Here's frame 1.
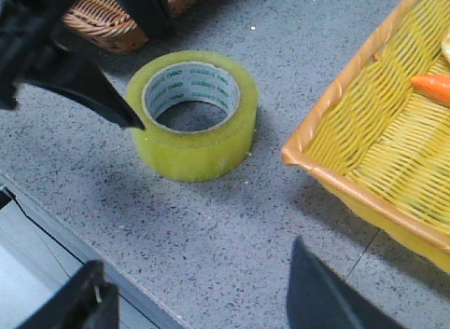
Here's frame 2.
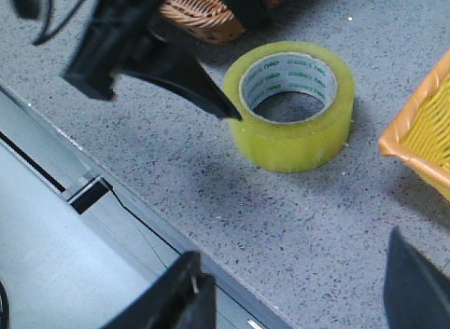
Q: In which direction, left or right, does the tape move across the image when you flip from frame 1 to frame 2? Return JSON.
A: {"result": "right"}
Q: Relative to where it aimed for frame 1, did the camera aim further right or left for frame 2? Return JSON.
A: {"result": "left"}
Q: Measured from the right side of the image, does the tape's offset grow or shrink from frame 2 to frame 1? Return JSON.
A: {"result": "grow"}
